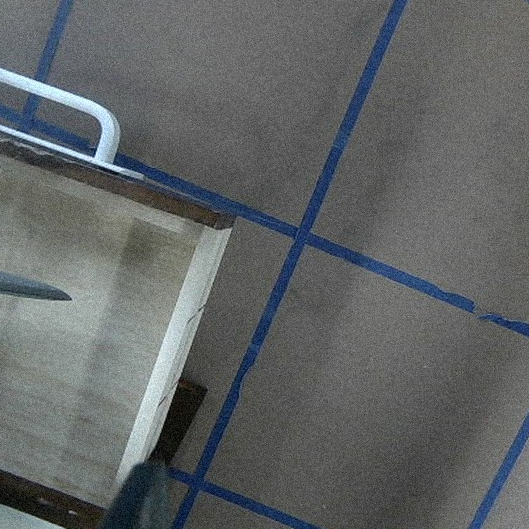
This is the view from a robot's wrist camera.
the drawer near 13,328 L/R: left
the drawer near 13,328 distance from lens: 0.40 m
